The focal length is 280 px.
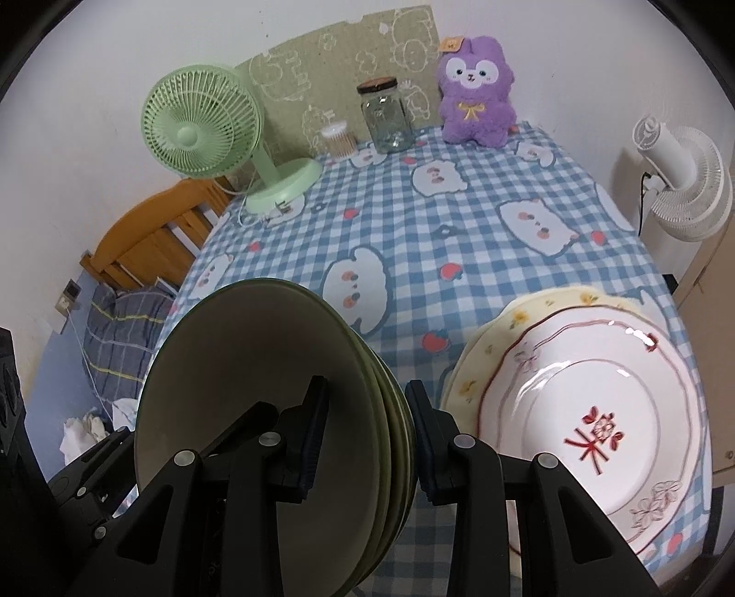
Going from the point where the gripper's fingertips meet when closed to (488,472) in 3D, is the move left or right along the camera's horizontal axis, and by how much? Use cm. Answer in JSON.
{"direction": "right", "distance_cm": 3.1}

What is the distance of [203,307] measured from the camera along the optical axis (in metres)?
0.116

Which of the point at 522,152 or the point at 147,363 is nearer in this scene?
the point at 522,152

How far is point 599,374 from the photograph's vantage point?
5.84 inches

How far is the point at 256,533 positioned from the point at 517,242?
318 millimetres

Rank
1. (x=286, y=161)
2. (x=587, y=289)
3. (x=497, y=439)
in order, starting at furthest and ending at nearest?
(x=286, y=161) > (x=587, y=289) > (x=497, y=439)

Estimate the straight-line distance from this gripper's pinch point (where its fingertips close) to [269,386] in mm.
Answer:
49

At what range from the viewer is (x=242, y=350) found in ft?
0.423

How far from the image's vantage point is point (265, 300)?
0.113 meters

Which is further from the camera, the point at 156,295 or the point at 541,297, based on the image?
the point at 156,295

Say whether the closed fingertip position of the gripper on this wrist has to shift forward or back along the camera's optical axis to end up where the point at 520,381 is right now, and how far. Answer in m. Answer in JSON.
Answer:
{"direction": "forward", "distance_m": 0.028}

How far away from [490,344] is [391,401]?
0.410ft

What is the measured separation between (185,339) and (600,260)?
360mm

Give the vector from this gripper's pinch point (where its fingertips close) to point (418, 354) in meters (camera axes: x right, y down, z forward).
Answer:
(0.044, -0.003, 0.107)

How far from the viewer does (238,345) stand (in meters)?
0.127

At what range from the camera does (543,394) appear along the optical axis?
0.159 meters

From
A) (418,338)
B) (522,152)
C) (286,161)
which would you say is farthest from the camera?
(286,161)

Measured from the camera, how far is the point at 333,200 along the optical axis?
417mm

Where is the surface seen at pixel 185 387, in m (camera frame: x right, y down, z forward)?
(-0.092, 0.037, 0.120)

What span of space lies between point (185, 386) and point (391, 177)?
402 millimetres

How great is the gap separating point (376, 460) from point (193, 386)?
0.345 ft

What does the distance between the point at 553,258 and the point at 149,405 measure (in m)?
0.348

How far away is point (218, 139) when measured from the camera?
1.034ft

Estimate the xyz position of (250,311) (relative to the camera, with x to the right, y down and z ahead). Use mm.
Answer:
(-51, -2, 118)

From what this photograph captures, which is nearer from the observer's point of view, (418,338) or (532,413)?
(532,413)

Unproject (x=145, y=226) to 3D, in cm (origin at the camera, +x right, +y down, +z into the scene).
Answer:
(-70.0, -28.3, 66.7)

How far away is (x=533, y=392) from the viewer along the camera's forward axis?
0.524 feet
